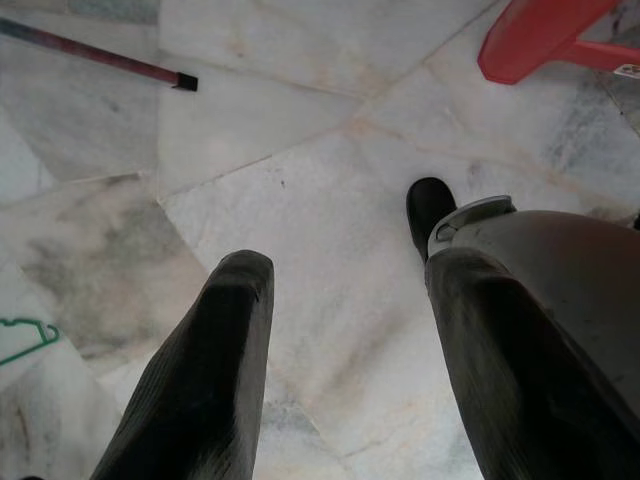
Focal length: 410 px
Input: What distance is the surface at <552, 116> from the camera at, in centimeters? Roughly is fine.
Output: Estimated at 58 centimeters.
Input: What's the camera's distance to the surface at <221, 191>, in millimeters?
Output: The camera is 652 millimeters from the surface at <221, 191>.
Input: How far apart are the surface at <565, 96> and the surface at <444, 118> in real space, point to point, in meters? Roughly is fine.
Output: Around 0.17 meters.
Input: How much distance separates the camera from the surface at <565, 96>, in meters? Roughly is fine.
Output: It's 0.57 meters away.
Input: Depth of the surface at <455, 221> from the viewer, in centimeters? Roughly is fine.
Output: The surface at <455, 221> sits about 32 centimeters away.
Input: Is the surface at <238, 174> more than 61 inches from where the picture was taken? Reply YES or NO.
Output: NO.
